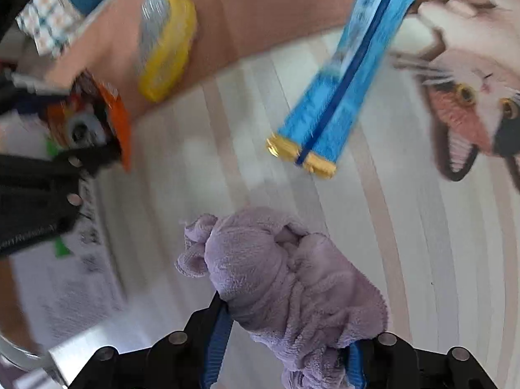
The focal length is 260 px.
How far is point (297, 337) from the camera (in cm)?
9.1
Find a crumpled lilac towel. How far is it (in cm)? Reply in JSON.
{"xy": [284, 283], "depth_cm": 9.7}
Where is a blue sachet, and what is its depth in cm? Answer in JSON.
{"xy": [342, 97], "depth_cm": 14.1}
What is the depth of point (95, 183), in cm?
20.6
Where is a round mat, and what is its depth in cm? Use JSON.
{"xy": [470, 274], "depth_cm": 13.9}
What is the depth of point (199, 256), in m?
0.129
